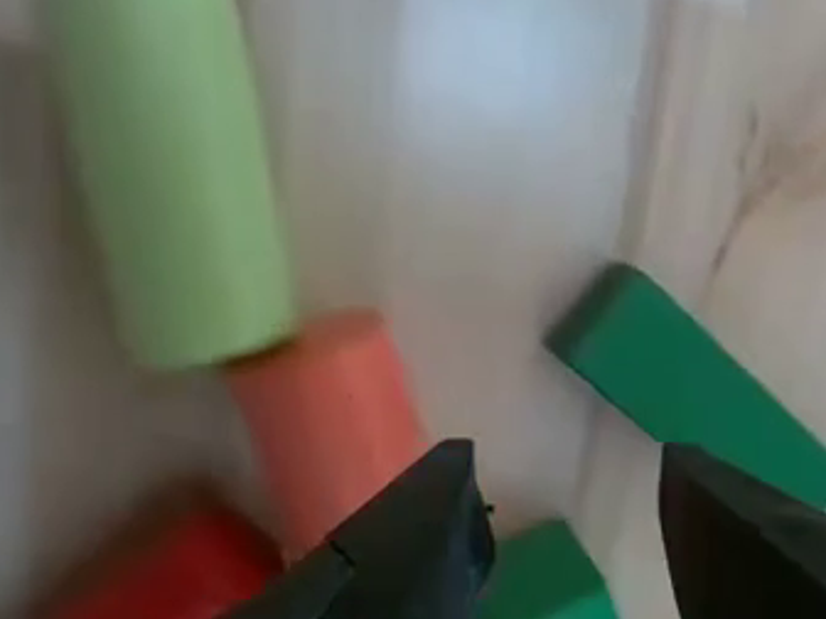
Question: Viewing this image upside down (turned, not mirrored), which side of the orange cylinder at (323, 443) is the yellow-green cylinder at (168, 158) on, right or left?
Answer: right

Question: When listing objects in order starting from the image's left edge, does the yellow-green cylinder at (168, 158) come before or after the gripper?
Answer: before

